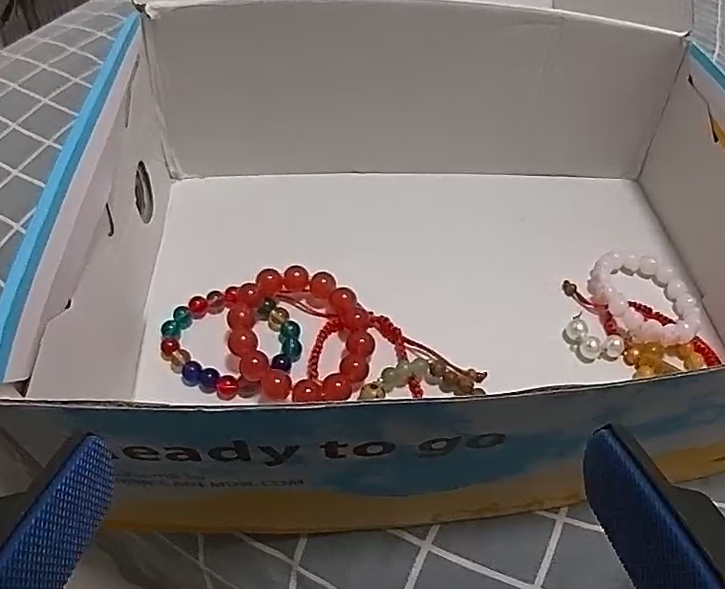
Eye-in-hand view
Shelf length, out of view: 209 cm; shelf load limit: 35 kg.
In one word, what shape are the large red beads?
Round
How distant is the open cardboard box at pixel <427, 461> from the small pearls at pixel <588, 344>, in centimetres?
15.2
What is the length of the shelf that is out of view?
The shelf is 209 cm long.
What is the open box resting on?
A grey surface with white lines
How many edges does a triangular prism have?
A triangular prism has nine edges.
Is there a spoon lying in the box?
No, there is no spoon in the box.
